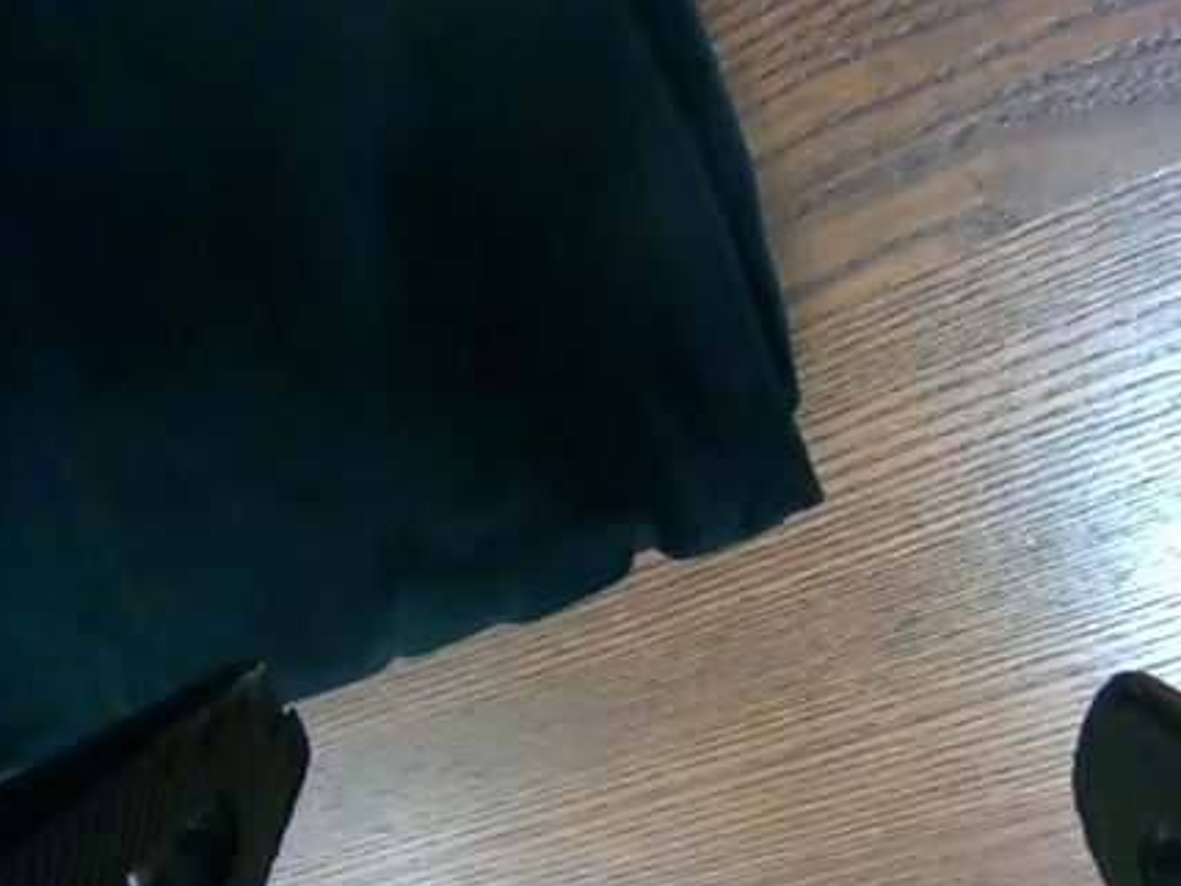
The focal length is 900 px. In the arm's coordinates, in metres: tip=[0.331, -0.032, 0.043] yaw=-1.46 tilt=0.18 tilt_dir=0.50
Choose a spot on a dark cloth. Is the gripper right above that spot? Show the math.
Dark cloth: at (299, 357)
Going straight down, the gripper lands at: (711, 609)
Offset right in the picture ≈ -0.064 m
Offset up in the picture ≈ 0.041 m
Picture right, in the arm's axes = (cos(yaw), sin(yaw)) = (cos(-1.46), sin(-1.46)) = (0.111, -0.994)
Picture up, in the arm's axes = (-sin(yaw), cos(yaw)) = (0.994, 0.111)
Move = offset right · picture right + offset up · picture up = -0.064 · (0.111, -0.994) + 0.041 · (0.994, 0.111) = (0.034, 0.068) m
New position = tip + move = (0.331, -0.032) + (0.034, 0.068) = (0.365, 0.036) m
Distance to move = √(0.034² + 0.068²) = 0.076 m
Lined up (within 0.02 m)? 0.076 ≥ 0.02, so no
